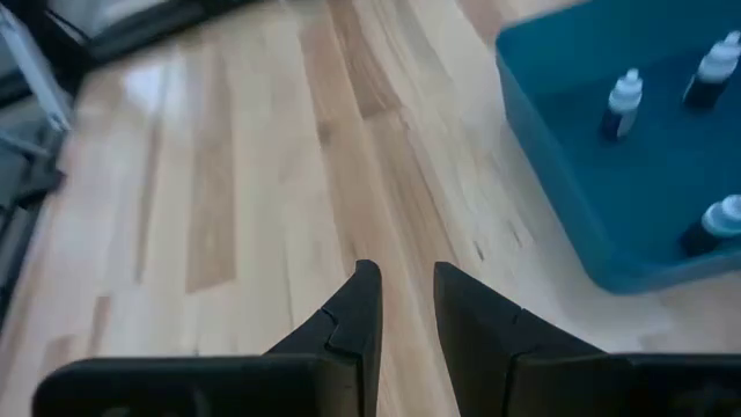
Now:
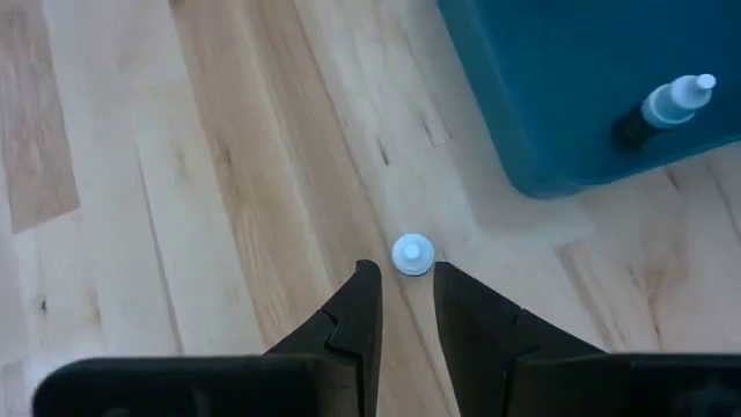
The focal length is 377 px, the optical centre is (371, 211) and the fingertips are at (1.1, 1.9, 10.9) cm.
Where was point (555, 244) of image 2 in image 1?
[638, 335]
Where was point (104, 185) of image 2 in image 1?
[257, 264]
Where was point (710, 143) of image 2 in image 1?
out of view
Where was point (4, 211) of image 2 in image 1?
[181, 277]
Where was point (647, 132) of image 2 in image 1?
[711, 243]
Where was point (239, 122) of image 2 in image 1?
[364, 224]
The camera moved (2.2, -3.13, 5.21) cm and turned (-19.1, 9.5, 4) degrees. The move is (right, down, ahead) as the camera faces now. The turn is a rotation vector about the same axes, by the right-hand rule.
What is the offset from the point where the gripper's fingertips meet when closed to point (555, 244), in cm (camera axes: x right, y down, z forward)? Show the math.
Same point in image 1: (638, 335)
Lens distortion: small
Without the rotation = (638, 335) rotated by (19.1, -9.5, -4) degrees = (548, 186)
Parallax in y = 186 - 244 = -58 px
Pixels from centre = 186 - 211 = -25 px
Depth = (focal length * move down - pixels from centre * move ahead) / parallax = (377 * (-3.13) - (-25) * 5.21) / (-58) = (-1180.01 - (-130.25)) / (-58) = -1049.76 / (-58) = 18.1 cm
Right of the camera = (x - centre x) * depth / focal length = (555 - 371) * 18.1 / 377 = 8.8 cm
Down from the camera = (y - centre y) * depth / focal length = (244 - 211) * 18.1 / 377 = 1.6 cm
Offset = (right, down, depth) - fingertips = (8.8, 1.6, 18.1) - (1.1, 1.9, 10.9) = (7.7, -0.3, 7.2) cm
Between the fingers? no
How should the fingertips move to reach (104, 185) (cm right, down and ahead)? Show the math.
Same point in image 1: (257, 264)
Lens distortion: small
Without the rotation = (257, 264) rotated by (19.1, -9.5, -4) degrees = (183, 147)
Parallax in x = 183 - 104 = 79 px
Pixels from centre = 183 - 371 = -188 px
Depth = (focal length * move right - pixels from centre * move ahead) / parallax = (377 * 2.2 - (-188) * 5.21) / 79 = (829.4 - (-979.48)) / 79 = 1808.88 / 79 = 22.9 cm
Right of the camera: about -16.4 cm
Down from the camera: about -1.6 cm
Offset = (right, down, depth) - fingertips = (-16.4, -1.6, 22.9) - (1.1, 1.9, 10.9) = (-17.5, -3.5, 12.0) cm
Between the fingers? no
